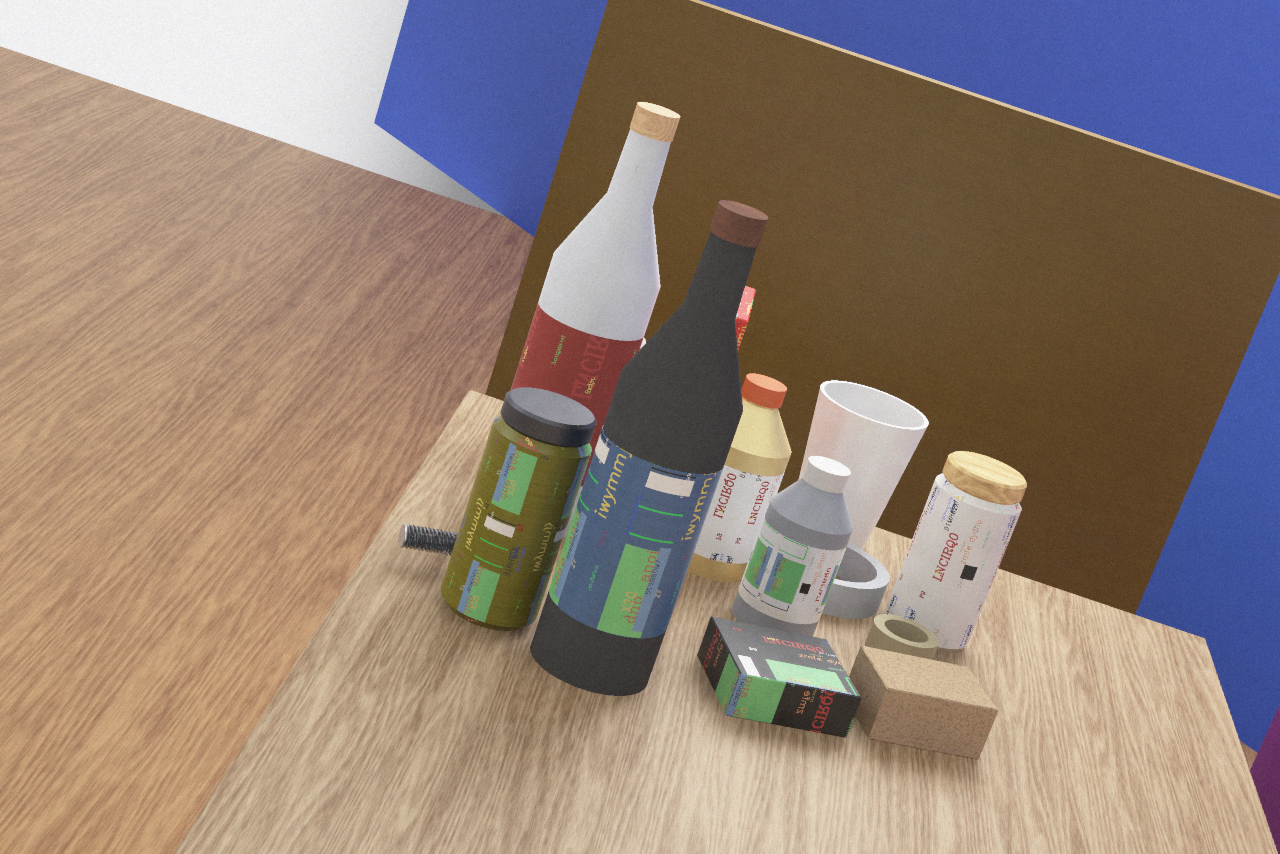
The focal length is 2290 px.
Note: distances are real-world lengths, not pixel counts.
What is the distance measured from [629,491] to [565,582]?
0.249 feet

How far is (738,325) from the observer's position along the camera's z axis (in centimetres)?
160.1

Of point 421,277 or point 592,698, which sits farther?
point 421,277

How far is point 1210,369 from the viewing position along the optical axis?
6.736ft

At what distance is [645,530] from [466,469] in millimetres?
340

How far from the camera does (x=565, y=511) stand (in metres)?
1.396

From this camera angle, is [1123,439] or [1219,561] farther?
[1219,561]

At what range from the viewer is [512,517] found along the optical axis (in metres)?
1.382

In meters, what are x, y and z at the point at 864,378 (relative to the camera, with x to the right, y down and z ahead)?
(0.205, -0.044, 2.089)

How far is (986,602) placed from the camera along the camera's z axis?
5.692 feet

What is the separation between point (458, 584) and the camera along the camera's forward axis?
1.407 metres

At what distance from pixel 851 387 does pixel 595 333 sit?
297mm

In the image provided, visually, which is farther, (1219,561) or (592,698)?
(1219,561)

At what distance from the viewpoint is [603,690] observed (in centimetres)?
137.6

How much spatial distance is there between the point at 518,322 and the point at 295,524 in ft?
5.995

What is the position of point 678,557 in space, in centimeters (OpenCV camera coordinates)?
(2.3, 7.7, 135.8)

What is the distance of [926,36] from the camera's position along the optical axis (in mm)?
4997
